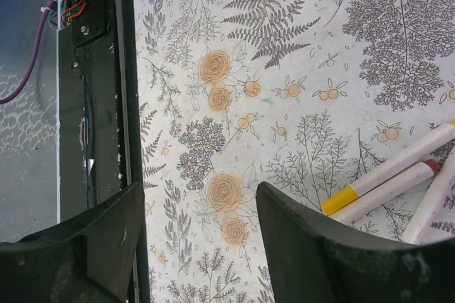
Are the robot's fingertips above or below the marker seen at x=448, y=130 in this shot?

The robot's fingertips appear below the marker seen at x=448, y=130 in the shot.

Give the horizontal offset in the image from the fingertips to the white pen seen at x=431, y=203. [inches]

That's 7.0 inches right.

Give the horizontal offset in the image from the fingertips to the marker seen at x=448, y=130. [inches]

That's 7.6 inches right.

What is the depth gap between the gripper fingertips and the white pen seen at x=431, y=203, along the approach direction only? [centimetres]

The white pen seen at x=431, y=203: 2.3 centimetres.

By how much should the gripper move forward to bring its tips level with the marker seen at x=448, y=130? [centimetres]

About 6.6 centimetres along the axis.

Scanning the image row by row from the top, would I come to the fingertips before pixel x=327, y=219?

Yes.

